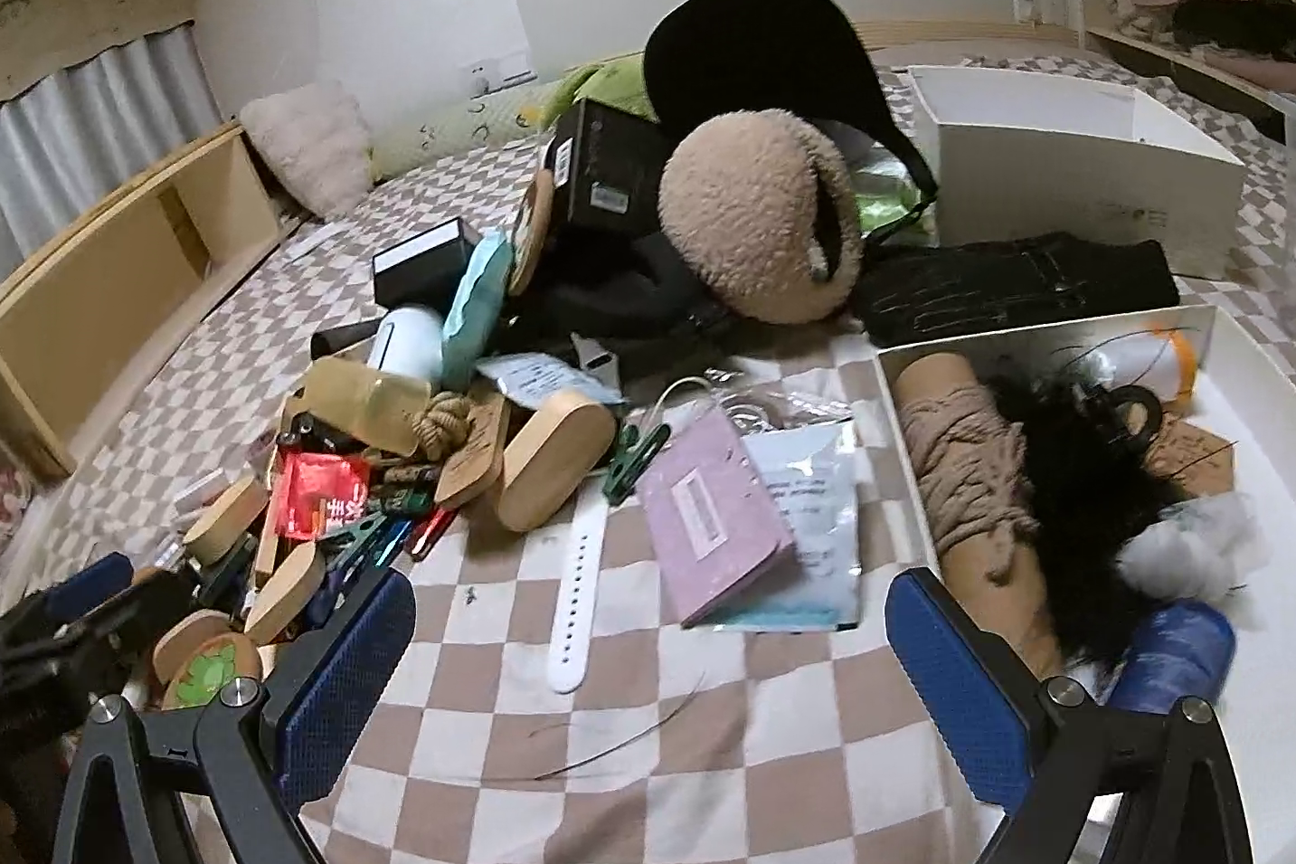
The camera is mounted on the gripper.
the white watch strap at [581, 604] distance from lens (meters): 0.26
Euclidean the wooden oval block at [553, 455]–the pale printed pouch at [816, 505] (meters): 0.14
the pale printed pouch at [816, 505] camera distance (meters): 0.24
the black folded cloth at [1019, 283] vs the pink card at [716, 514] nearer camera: pink card
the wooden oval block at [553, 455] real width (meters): 0.05
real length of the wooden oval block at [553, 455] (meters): 0.08
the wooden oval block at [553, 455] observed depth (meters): 0.30
